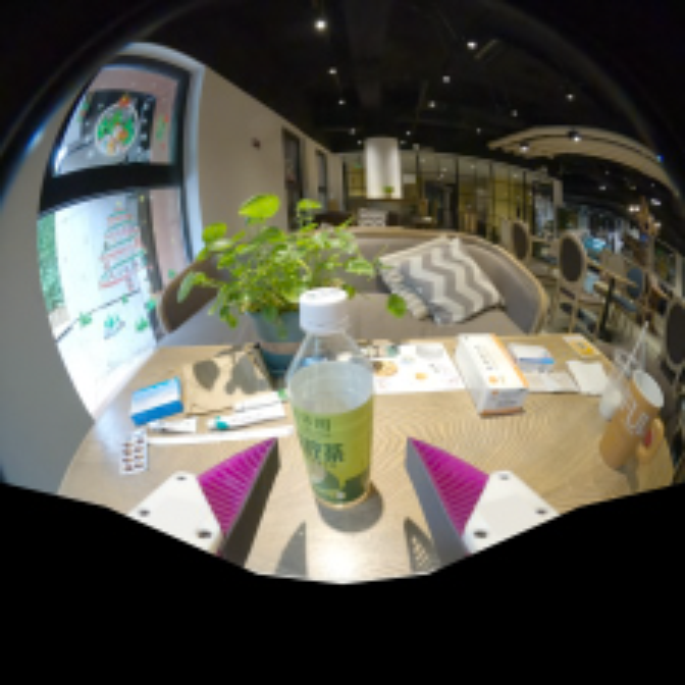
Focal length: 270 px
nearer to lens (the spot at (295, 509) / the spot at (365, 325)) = The spot at (295, 509)
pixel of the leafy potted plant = (270, 270)
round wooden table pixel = (460, 429)
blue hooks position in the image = No blue hooks in view
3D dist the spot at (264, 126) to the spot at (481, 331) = 2892 mm
